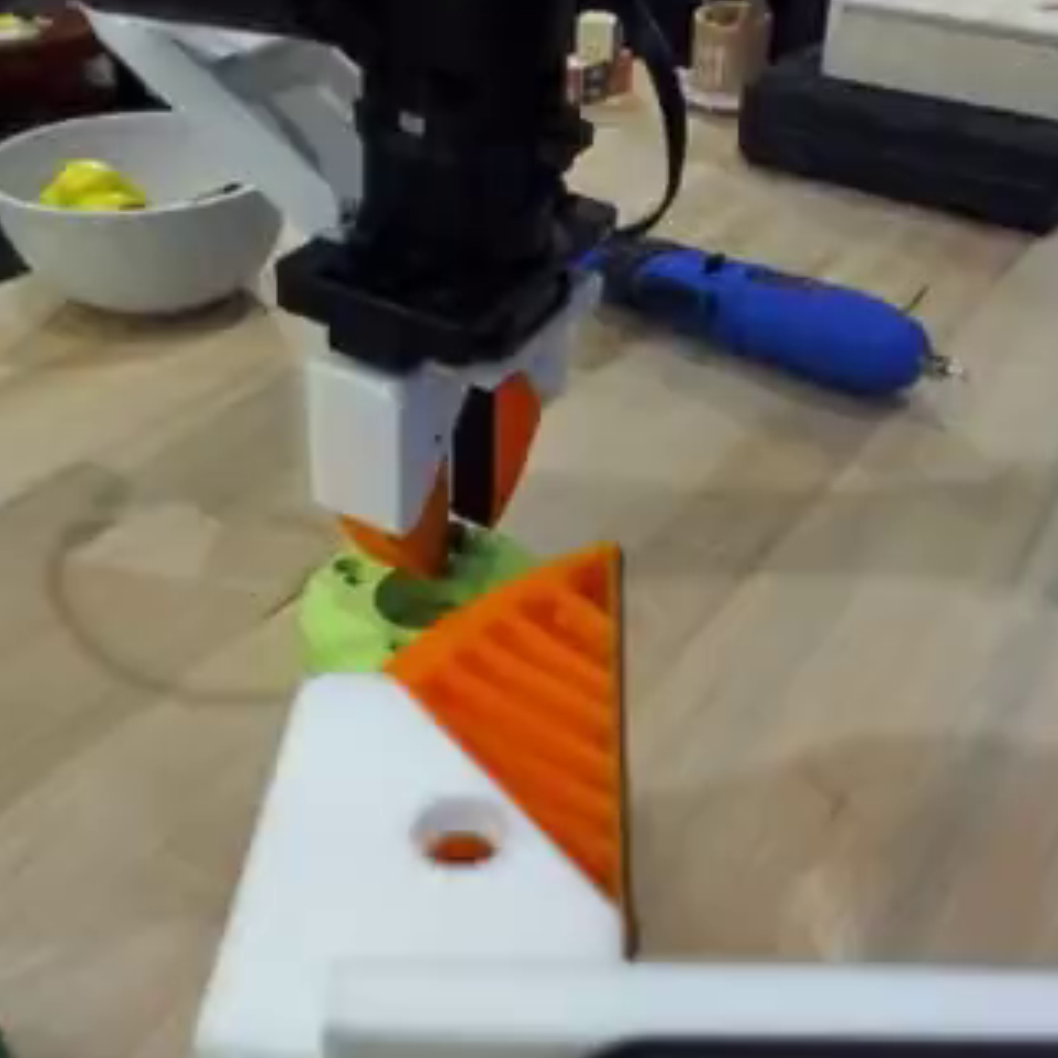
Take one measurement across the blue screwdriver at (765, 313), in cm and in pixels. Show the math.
Physical size ≈ 4.5 cm
Edges: (750, 360), (779, 273)
Size in pixels = √((779 - 750)² + (360 - 273)²) = 92 px
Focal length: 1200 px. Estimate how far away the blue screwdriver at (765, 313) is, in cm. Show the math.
Distance from the camera = focal length · physical size / size in pixels = 1200 · 4.5 / 92 = 58.7 cm
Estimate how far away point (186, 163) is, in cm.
66.7
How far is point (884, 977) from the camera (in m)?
0.104
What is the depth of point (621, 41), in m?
0.976
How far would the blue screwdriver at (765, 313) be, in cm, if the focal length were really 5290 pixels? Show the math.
Distance from the camera = focal length · physical size / size in pixels = 5290 · 4.5 / 92 = 258.8 cm
